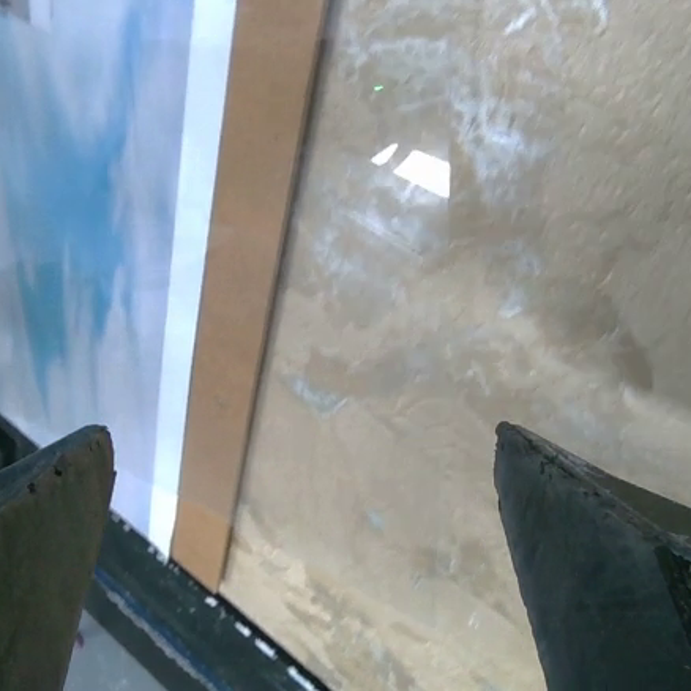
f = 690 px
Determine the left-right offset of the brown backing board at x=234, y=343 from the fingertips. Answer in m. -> left by 0.023
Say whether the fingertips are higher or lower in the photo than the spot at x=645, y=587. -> higher
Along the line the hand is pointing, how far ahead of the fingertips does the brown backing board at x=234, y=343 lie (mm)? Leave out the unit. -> 72
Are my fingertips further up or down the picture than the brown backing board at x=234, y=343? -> down
